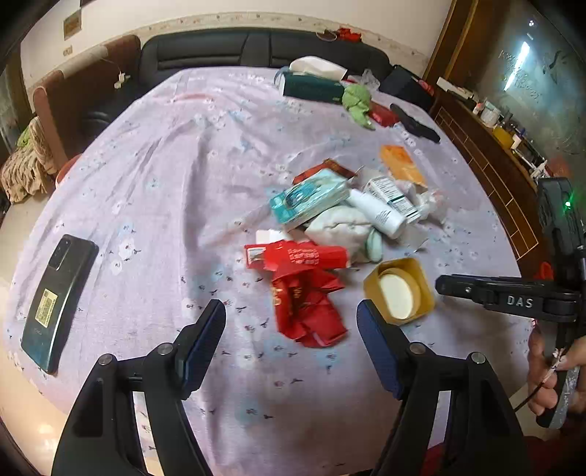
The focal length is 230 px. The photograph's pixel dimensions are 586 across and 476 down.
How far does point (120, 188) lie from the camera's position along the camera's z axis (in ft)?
0.77

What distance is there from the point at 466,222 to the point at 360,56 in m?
1.40

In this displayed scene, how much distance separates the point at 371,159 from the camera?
349 mm

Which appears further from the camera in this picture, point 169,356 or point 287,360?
point 287,360

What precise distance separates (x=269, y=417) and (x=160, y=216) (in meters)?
0.23

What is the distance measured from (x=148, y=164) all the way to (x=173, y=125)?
118 mm

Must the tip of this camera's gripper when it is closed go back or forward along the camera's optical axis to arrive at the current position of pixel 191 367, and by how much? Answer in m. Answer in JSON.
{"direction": "back", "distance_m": 0.062}

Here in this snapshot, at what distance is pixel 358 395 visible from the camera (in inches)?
6.26

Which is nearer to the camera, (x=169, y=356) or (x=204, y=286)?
(x=169, y=356)

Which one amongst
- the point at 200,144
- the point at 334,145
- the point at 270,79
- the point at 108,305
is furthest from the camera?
the point at 270,79

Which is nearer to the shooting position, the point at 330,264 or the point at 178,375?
the point at 178,375

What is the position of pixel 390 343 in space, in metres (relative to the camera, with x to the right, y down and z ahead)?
(0.039, 0.040, 0.078)

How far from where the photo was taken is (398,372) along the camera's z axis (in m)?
0.06

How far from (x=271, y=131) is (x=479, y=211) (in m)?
0.44

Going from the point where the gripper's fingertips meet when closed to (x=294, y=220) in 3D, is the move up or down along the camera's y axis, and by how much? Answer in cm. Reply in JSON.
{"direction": "up", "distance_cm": 5.6}

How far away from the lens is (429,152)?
0.43 meters

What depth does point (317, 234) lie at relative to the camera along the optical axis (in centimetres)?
20.5

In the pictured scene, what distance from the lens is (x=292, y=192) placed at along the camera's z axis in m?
0.23

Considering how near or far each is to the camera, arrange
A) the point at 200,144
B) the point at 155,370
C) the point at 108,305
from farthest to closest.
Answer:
the point at 200,144
the point at 108,305
the point at 155,370

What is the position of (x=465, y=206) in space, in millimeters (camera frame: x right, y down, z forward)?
(340, -73, 342)

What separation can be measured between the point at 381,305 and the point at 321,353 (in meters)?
0.07

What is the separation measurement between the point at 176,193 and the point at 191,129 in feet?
0.52

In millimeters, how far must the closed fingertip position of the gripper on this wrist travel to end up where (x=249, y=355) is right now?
77

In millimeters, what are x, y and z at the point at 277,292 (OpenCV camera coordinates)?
(-10, 31, 141)

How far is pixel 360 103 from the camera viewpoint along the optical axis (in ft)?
1.36

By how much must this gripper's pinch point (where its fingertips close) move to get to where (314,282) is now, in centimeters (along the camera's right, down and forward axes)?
(1.6, -0.7, 2.7)

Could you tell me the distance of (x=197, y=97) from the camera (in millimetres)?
392
